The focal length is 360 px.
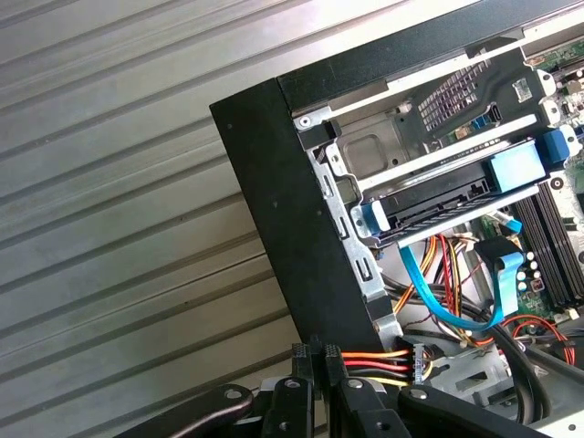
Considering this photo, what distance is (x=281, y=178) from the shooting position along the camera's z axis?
17.3 centimetres

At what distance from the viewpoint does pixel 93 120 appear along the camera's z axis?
0.347 metres

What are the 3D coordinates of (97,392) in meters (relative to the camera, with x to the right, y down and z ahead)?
(-0.188, 0.163, 0.344)

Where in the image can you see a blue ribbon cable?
[429,302]

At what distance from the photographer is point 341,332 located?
6.80 inches

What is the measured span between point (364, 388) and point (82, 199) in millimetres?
335

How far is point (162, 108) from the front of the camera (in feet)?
1.143

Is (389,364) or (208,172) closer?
(389,364)

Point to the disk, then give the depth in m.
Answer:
(443,197), 0.195 m

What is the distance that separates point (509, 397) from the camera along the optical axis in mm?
334

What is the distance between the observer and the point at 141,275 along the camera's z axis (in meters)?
0.346

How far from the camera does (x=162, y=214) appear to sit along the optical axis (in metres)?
0.348

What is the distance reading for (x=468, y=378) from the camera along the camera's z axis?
11.44 inches

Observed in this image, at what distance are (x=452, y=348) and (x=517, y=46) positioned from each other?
0.857ft

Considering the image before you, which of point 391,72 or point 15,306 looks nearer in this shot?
point 391,72

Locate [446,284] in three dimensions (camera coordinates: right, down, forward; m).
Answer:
(0.120, 0.047, 0.279)

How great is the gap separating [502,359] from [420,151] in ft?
0.638

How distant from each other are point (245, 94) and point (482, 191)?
13.7 cm
